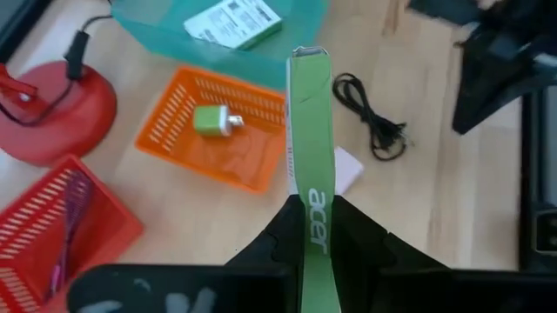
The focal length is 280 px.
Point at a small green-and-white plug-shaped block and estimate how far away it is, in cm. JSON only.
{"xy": [213, 121], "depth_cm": 32.7}
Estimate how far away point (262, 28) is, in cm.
38.4
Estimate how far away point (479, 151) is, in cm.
33.9
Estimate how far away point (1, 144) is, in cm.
33.1
